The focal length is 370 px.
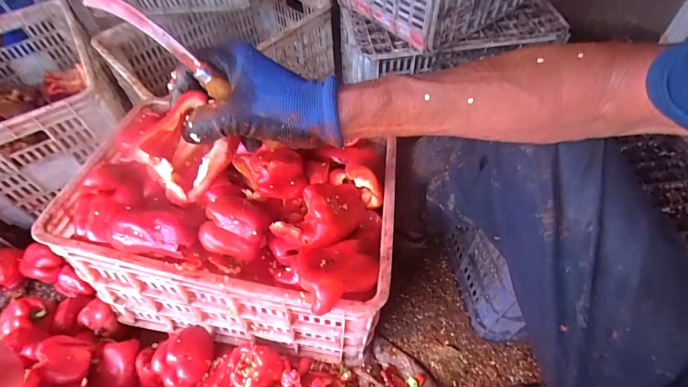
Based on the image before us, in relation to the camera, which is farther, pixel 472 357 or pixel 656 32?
pixel 656 32

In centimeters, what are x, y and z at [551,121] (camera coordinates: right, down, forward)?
(17.8, -6.2, 31.9)

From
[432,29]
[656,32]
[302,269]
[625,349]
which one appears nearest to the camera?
[625,349]

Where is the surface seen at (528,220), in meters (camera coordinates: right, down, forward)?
(0.196, 0.028, 0.395)

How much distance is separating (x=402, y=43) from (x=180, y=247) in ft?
2.116

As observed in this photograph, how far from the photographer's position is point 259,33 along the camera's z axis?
1296mm

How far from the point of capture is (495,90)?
305 mm

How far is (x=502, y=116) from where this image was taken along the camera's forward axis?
31.8 cm

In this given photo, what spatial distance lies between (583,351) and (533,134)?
209 millimetres

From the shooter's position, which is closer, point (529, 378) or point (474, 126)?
point (474, 126)

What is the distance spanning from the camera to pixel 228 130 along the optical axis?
297 millimetres

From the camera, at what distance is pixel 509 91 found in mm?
303

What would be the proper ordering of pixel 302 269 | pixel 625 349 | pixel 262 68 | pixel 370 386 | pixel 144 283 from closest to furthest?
pixel 262 68 → pixel 625 349 → pixel 302 269 → pixel 144 283 → pixel 370 386

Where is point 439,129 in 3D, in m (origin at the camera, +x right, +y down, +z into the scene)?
(0.085, -0.057, 0.332)

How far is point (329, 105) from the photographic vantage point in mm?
293

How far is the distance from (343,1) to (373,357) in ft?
2.720

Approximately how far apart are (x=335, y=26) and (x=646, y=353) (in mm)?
982

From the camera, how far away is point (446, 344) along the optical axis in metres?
0.730

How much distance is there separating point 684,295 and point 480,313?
0.390m

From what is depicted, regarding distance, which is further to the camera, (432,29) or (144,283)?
(432,29)

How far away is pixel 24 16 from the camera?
1.026m

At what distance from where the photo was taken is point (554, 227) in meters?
0.357

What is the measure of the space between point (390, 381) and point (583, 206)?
1.579ft
